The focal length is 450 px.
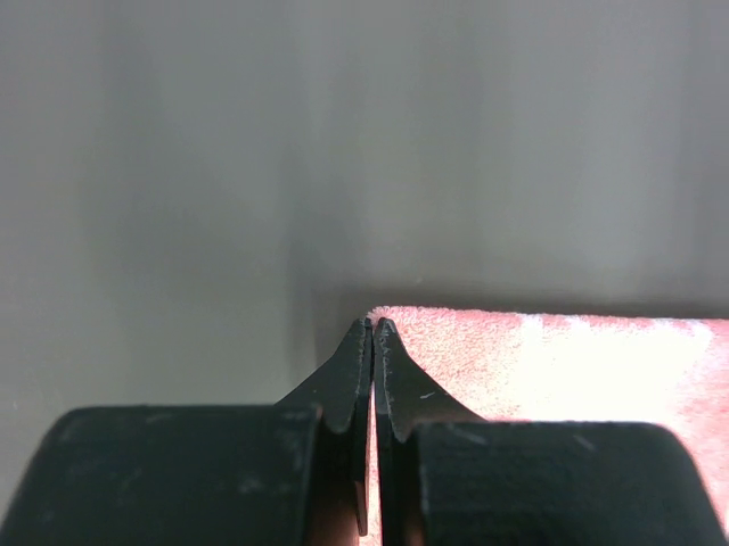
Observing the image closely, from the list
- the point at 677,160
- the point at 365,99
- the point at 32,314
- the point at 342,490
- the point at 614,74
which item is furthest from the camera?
the point at 677,160

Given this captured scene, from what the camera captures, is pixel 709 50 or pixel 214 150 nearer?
pixel 214 150

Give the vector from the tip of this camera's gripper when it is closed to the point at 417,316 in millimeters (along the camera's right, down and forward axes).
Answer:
(17, -3, 21)

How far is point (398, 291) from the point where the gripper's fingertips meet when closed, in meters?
0.028

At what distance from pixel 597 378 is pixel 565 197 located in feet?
0.259

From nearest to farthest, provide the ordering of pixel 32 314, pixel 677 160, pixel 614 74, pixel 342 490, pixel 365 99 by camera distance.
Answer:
pixel 342 490
pixel 32 314
pixel 365 99
pixel 614 74
pixel 677 160

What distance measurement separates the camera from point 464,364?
17.5 centimetres

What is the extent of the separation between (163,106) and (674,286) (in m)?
0.249

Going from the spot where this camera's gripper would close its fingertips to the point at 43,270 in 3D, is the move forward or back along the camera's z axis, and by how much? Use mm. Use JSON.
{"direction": "back", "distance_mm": 20}

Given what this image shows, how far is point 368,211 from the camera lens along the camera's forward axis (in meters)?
0.164

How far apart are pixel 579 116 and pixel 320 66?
0.116 m

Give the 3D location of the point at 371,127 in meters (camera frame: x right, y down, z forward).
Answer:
(0.001, -0.053, 0.160)

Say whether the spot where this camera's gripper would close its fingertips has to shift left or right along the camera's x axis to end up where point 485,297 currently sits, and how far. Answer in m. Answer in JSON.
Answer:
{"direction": "right", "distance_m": 0.048}

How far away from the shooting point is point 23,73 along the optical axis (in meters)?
0.122

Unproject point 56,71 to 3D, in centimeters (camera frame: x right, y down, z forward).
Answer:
(-8.9, -5.7, 12.5)

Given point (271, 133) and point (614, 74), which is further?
point (614, 74)

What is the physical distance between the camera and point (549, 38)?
0.596ft

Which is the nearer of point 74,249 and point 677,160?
point 74,249

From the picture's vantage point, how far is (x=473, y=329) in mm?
174

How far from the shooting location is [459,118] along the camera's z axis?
17.2cm

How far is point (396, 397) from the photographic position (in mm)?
84

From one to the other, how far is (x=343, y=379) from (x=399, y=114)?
108 mm

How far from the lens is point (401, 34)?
159 millimetres

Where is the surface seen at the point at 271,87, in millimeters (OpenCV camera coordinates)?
(-32, -62, 146)

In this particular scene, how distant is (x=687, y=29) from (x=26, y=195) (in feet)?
0.912

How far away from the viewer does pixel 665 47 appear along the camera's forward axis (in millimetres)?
205
